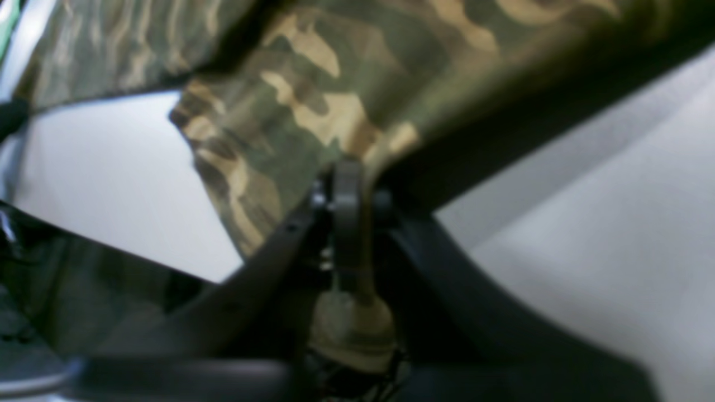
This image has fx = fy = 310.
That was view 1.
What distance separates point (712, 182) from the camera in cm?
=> 7.2
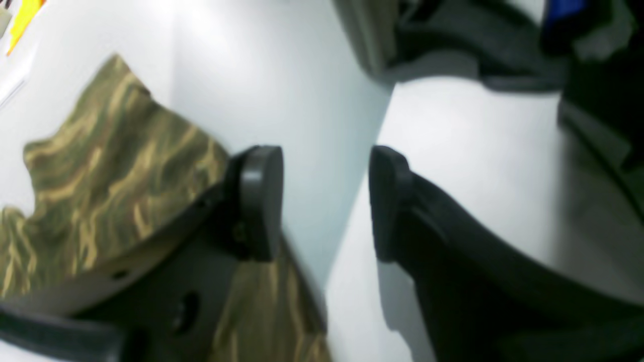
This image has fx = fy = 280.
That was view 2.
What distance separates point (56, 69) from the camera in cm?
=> 37.6
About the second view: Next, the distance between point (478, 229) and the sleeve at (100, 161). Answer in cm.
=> 32.3
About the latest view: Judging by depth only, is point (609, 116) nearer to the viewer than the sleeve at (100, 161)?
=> Yep
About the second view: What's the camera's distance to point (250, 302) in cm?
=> 17.5
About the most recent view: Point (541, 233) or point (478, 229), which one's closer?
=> point (478, 229)
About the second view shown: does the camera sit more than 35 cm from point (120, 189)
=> Nope
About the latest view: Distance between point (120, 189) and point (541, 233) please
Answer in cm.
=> 30.5
